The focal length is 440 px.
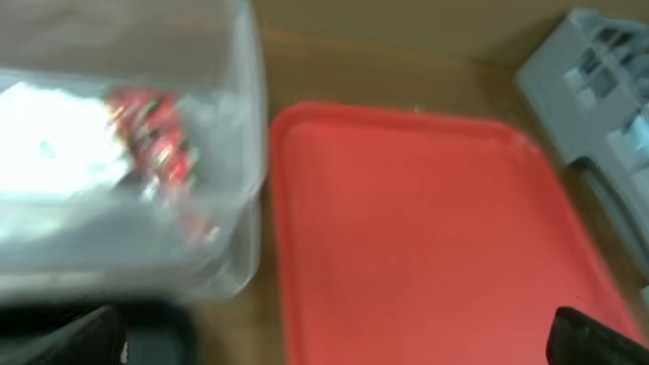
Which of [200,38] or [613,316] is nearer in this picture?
[200,38]

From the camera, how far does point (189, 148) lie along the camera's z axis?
0.349 metres

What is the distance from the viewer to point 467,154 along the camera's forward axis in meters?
0.449

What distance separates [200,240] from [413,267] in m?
0.170

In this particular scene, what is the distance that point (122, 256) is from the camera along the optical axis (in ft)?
0.875

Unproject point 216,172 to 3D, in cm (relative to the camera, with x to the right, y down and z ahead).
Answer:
(-8.5, -0.8, 34.7)

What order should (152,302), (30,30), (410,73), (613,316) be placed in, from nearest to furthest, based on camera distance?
(152,302) → (30,30) → (613,316) → (410,73)

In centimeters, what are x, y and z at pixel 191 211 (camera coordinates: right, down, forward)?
(-6.8, 1.5, 22.4)

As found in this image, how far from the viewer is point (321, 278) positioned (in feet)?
1.055

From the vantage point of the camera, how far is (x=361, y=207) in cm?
37.0

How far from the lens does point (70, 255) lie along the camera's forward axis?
0.872 ft

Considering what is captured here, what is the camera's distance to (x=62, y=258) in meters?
0.268

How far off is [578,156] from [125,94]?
18.20 inches

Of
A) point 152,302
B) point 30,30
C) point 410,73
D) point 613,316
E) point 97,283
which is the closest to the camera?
point 152,302

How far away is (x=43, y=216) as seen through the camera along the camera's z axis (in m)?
0.263

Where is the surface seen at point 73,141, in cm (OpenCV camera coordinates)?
(-16.9, -2.8, 29.7)

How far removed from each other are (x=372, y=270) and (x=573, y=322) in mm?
256

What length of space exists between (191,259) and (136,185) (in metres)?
0.060

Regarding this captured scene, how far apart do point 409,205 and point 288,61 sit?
0.204 metres

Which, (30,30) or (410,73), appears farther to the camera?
(410,73)

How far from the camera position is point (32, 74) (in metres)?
0.342

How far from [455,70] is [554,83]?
0.395ft

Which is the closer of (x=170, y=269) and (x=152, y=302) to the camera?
(x=152, y=302)
